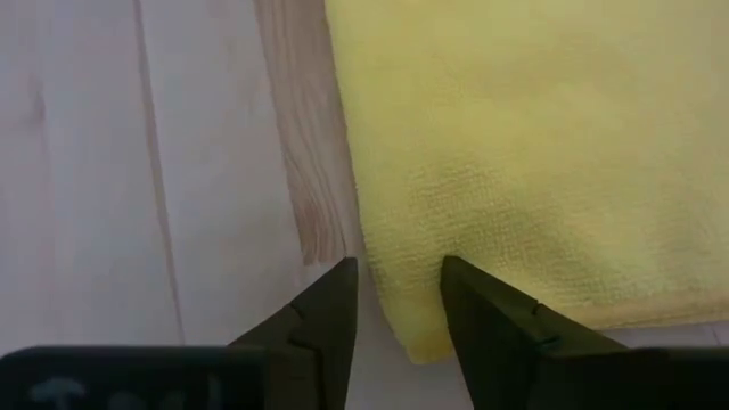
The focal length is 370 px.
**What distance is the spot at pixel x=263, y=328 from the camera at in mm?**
64 mm.

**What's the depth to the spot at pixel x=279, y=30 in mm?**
126 mm.

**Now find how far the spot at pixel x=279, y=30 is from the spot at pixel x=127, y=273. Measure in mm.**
96 mm.

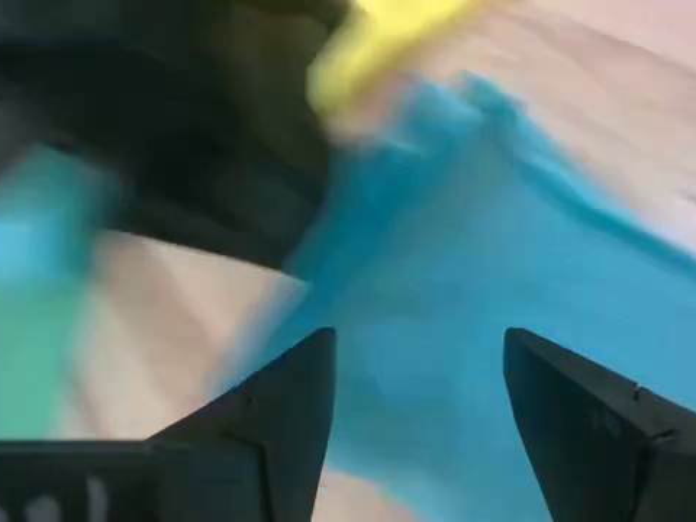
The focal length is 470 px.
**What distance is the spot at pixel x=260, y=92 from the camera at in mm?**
110 mm.

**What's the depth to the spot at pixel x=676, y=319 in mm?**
145 mm.

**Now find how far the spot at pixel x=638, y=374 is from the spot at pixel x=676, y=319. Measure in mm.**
21 mm.

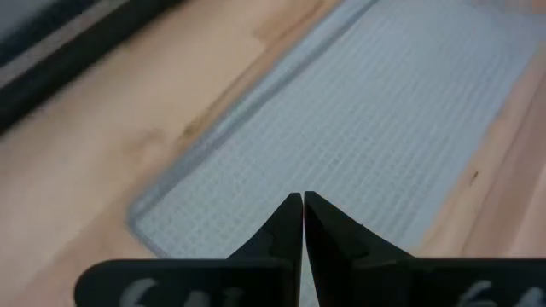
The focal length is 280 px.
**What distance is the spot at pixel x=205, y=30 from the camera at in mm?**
255 mm.

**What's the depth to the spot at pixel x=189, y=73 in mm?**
238 mm.

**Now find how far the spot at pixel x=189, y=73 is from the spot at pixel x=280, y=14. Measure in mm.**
109 mm.

